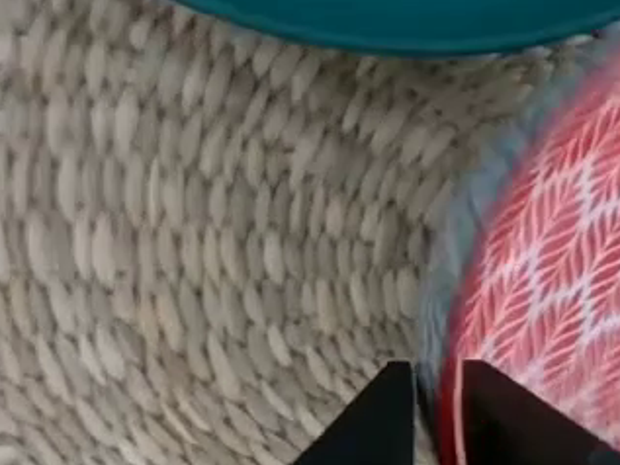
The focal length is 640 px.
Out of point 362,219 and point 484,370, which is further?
point 362,219

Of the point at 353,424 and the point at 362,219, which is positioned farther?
the point at 362,219

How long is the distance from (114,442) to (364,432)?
0.295 feet

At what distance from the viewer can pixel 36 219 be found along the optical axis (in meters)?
0.137

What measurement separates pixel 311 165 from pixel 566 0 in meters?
0.061

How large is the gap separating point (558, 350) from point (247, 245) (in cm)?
6.9

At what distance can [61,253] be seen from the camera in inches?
5.46

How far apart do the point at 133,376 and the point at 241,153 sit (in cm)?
5.5

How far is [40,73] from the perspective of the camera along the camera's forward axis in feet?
0.438

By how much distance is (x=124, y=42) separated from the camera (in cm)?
13.4

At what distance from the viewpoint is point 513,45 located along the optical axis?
0.121 m

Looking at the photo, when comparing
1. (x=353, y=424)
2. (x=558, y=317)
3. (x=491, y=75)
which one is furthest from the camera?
(x=491, y=75)

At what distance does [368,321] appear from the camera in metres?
0.146

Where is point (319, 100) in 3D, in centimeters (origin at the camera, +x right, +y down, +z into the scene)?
(0.3, -2.8, 13.8)

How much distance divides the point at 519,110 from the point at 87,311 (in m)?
0.105

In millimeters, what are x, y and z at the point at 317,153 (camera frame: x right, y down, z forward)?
(2, -17, 140)

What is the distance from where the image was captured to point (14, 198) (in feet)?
0.448

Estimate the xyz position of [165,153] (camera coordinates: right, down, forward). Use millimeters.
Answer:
(-29, -16, 137)

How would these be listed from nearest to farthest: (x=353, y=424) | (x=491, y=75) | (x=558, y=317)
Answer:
1. (x=353, y=424)
2. (x=558, y=317)
3. (x=491, y=75)

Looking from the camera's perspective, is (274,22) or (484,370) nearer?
(484,370)

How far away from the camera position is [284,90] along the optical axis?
0.138 meters

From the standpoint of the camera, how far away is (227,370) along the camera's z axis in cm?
14.5

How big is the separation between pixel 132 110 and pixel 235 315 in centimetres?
4.8
